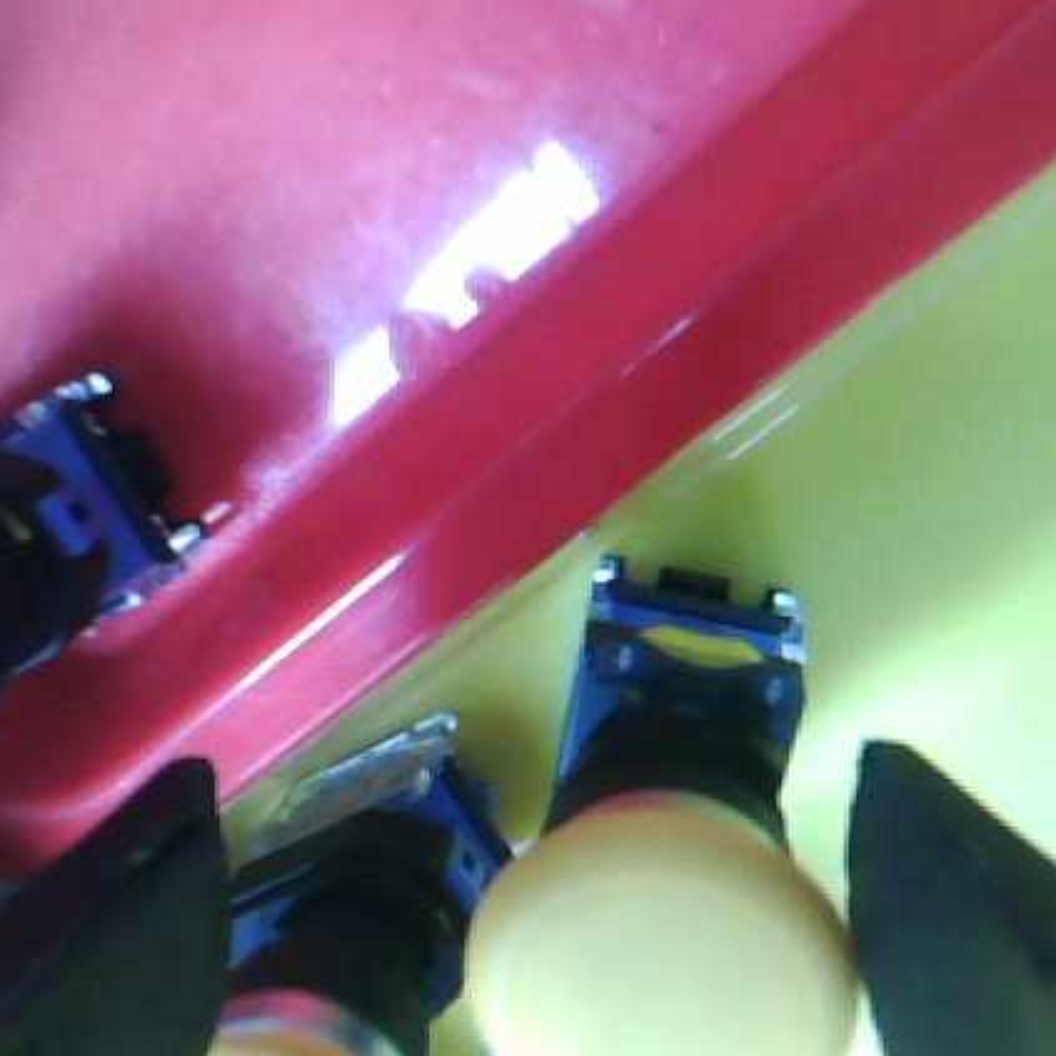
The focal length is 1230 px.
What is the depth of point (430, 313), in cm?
17.3
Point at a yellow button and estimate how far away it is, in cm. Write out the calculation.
Position in the image: (665, 977)
Endpoints: (468, 967), (852, 967)
Apparent size = 852 - 468 = 384 px
Physical size ≈ 3.7 cm
Distance = focal length * physical size / apparent size = 1230 * 3.7 / 384 = 11.9 cm
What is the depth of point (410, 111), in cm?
16.4
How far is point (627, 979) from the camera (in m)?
0.118
